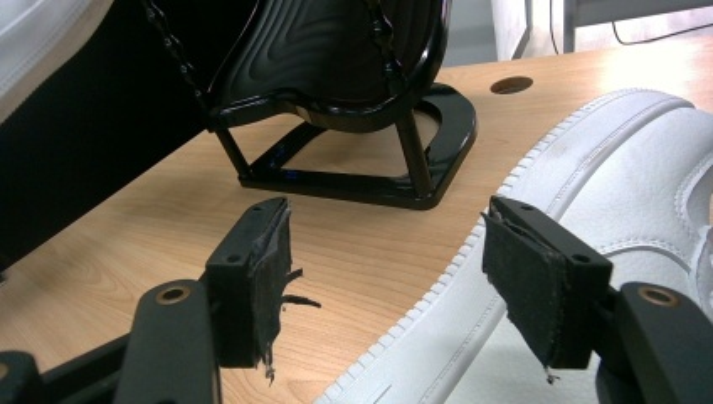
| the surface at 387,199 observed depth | 13.2 in |
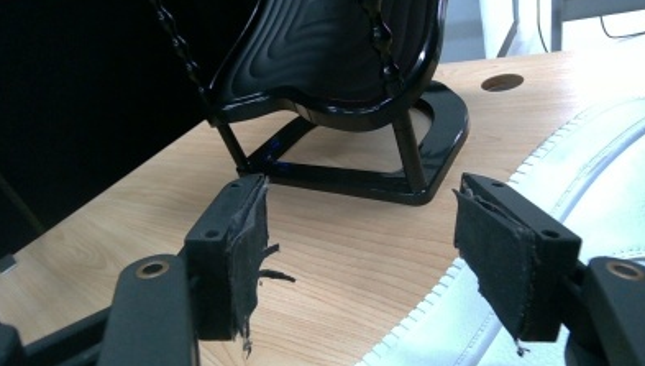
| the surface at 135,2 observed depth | 45.9 in |
